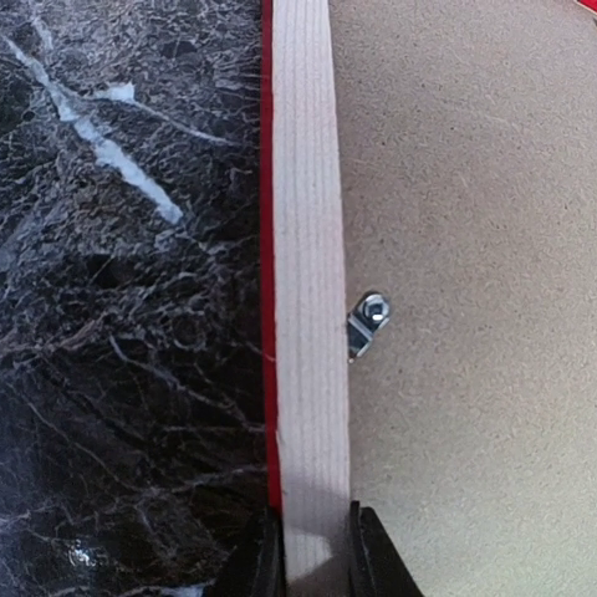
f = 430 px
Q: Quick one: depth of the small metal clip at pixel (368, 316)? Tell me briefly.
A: About 103mm from the camera.
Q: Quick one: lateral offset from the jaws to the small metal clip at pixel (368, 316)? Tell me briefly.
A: It comes to 13mm right.
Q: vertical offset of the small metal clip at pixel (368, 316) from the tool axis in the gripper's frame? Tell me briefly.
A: 41mm up.
